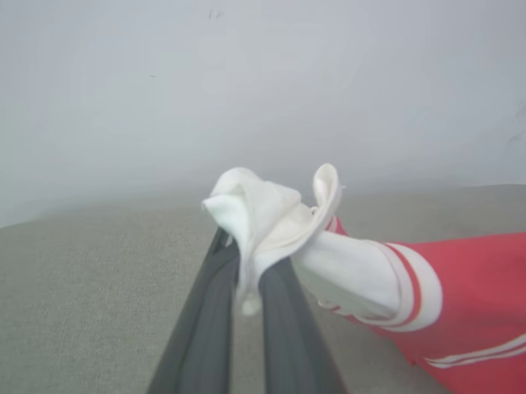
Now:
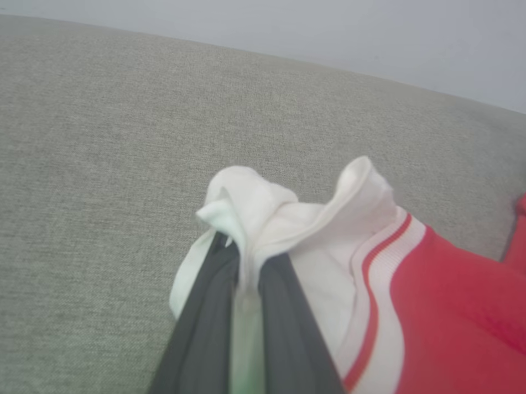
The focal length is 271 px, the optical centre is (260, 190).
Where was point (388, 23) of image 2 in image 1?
[355, 141]
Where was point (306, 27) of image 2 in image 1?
[290, 159]
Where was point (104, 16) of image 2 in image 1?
[128, 186]
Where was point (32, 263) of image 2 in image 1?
out of view
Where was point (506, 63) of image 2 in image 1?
[464, 141]
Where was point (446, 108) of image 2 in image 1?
[417, 229]
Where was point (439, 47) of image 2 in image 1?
[403, 146]
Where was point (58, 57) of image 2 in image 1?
[119, 279]
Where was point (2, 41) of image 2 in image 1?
[72, 269]
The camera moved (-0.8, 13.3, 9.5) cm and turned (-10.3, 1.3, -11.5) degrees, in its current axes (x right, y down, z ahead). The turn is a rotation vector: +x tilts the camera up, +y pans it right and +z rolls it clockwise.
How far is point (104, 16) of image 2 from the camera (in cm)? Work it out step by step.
Match in image 1: (128, 186)
Lens distortion: too large to triangulate
Depth by eye: about 44.9 cm
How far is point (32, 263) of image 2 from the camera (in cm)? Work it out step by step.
Match in image 1: out of view, so can't triangulate
Depth by eye: about 12.5 cm
